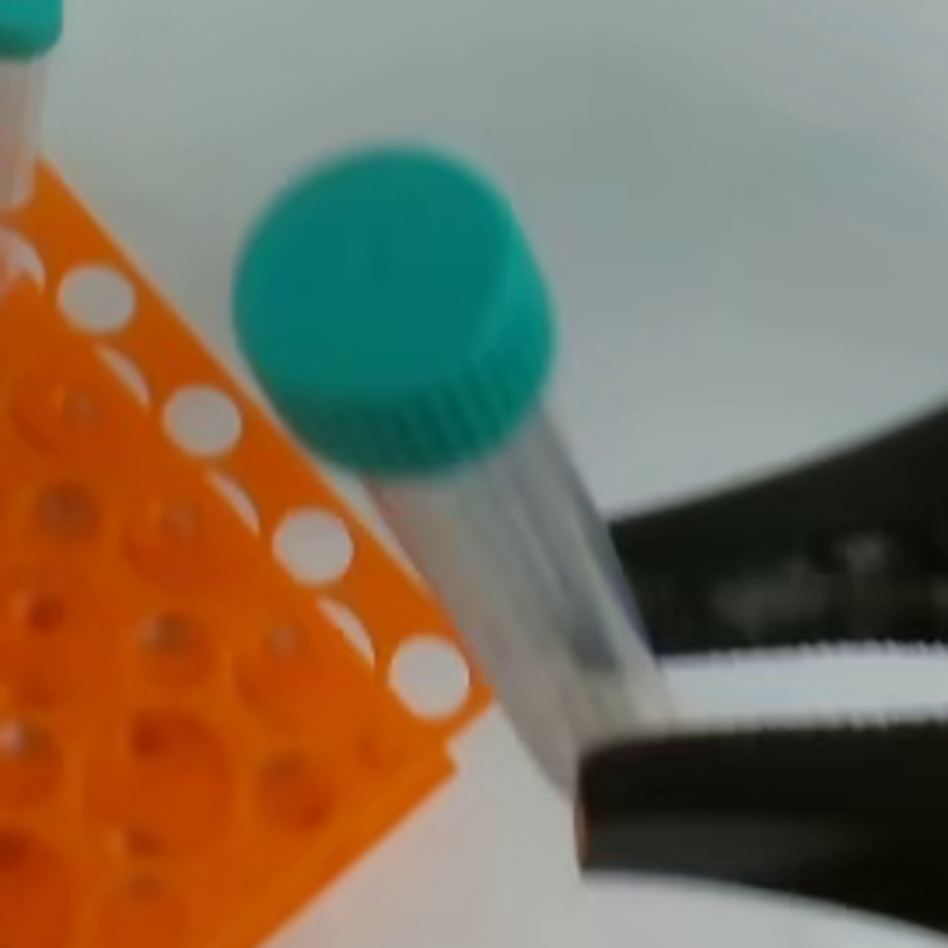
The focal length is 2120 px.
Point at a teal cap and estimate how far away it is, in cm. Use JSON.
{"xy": [390, 313], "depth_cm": 12.8}
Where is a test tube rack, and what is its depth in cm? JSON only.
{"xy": [187, 680], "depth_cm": 41.3}
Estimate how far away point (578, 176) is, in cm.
52.9
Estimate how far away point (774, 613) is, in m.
0.207
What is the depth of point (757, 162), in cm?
54.4
